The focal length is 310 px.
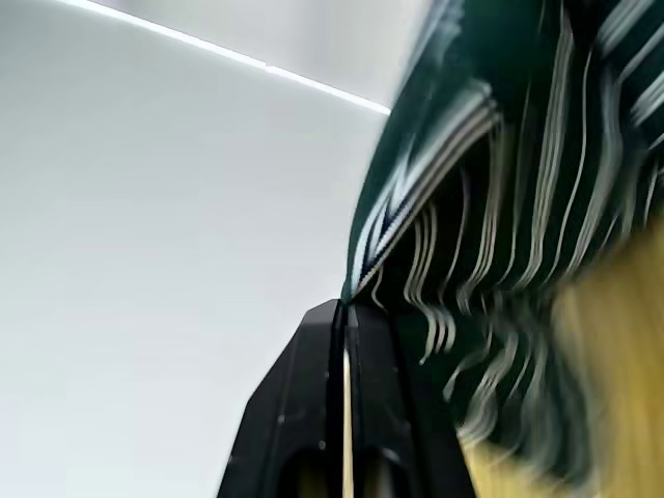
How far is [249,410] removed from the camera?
2.40 inches

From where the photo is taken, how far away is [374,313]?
0.08 meters

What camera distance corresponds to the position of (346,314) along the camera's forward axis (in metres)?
0.08

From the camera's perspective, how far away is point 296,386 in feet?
0.20

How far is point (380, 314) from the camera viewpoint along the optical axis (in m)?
0.08

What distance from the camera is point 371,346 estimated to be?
0.07 meters
